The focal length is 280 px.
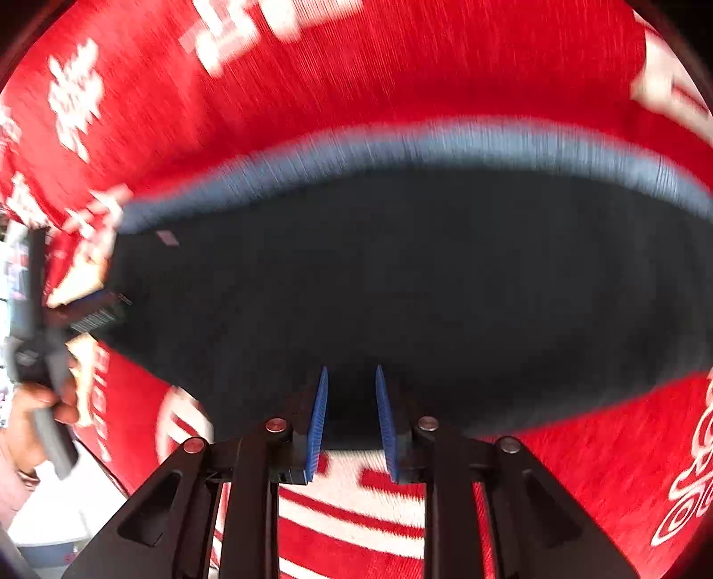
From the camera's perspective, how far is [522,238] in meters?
0.13

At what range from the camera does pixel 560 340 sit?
0.357 feet

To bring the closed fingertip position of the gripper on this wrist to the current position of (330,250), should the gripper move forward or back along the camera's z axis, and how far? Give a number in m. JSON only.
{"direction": "forward", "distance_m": 0.038}

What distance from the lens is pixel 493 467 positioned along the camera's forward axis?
0.06 m

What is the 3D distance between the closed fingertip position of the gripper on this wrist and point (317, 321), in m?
0.04

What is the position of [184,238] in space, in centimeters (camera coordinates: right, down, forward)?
(-15.6, -6.2, 21.9)

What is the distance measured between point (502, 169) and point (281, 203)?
6.18 inches

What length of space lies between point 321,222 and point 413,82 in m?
0.13

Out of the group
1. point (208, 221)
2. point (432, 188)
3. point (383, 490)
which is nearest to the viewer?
point (383, 490)

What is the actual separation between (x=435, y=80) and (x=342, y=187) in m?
0.11

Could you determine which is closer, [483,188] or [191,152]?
[483,188]

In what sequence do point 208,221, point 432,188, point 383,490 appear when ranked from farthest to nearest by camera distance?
point 208,221
point 432,188
point 383,490

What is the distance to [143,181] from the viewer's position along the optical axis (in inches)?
11.05

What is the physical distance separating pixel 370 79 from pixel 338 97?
1.27 inches

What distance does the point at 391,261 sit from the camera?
0.498ft

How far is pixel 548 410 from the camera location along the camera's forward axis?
0.10m

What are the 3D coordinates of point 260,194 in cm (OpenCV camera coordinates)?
(-7.2, -8.7, 19.9)

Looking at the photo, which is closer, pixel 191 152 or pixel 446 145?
pixel 446 145

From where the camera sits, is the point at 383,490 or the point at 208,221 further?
the point at 208,221

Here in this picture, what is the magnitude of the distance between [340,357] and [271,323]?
5.2 centimetres

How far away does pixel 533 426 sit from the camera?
10.4 centimetres

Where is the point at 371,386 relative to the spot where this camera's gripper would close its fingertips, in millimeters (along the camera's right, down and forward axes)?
(10, 6, 6)

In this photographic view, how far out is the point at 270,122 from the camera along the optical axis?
204mm

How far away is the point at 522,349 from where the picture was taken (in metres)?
0.12

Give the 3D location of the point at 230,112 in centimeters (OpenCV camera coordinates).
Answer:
(-10.9, -17.4, 18.7)

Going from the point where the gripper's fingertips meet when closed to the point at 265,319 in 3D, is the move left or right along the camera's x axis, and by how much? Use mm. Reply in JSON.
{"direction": "left", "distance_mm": 55}

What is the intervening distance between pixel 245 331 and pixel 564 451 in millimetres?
202
